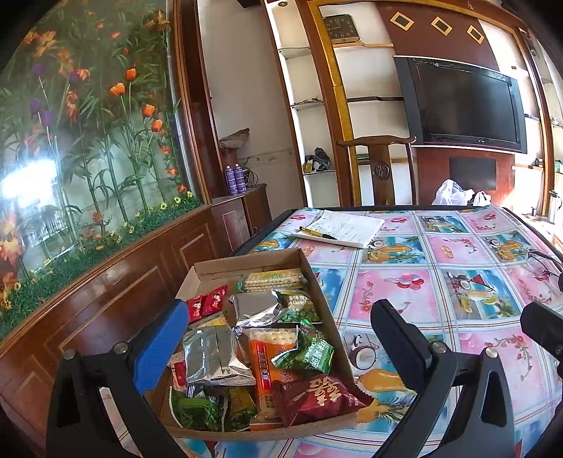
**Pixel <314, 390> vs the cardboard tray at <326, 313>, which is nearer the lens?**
pixel <314, 390>

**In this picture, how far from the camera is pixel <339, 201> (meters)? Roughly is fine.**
1.64

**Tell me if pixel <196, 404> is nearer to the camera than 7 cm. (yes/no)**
no

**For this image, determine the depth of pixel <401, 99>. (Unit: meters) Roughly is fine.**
1.17

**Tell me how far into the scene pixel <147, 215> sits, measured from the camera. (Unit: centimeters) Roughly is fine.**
102

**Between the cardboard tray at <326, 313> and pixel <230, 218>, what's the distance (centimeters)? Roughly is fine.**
137

